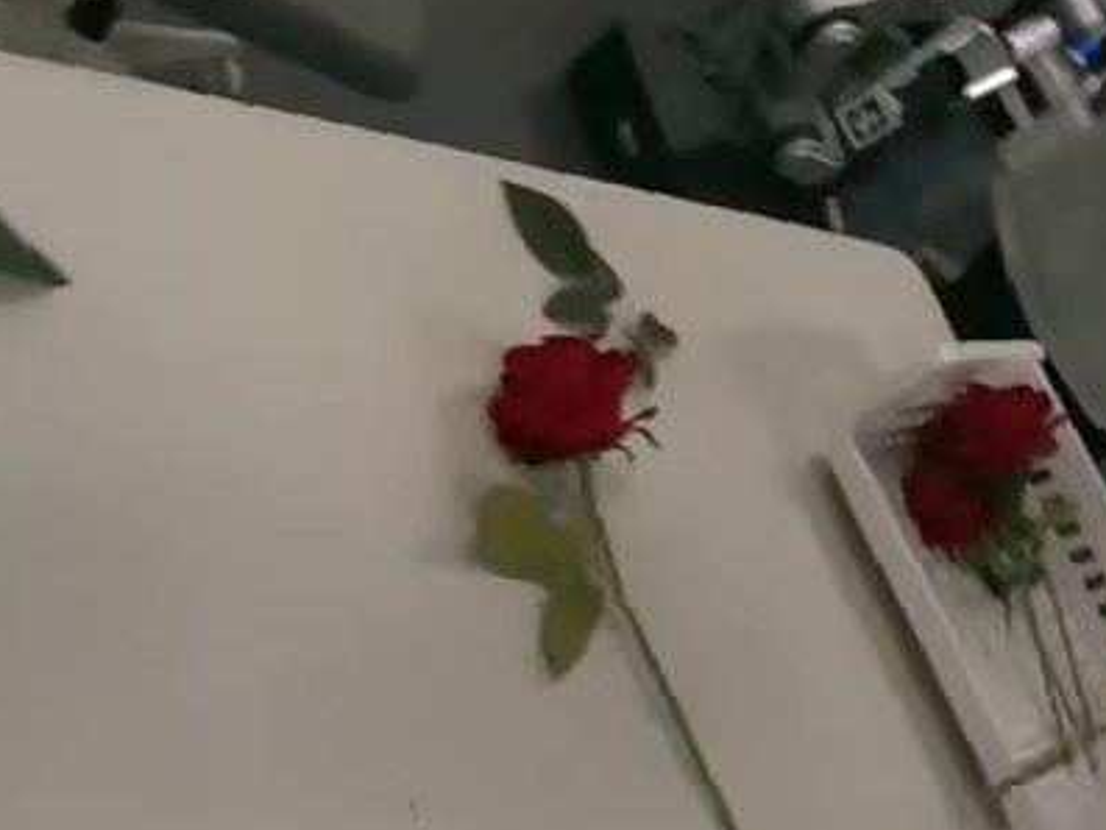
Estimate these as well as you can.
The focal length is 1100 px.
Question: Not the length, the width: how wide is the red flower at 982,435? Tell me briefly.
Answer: 2.9 in or so.

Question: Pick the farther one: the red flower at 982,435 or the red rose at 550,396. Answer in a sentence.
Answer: It's the red flower.

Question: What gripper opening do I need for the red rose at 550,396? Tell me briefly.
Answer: Just about 3.0 in.

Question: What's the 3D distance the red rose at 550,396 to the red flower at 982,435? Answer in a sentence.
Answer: I get 17.0 in.

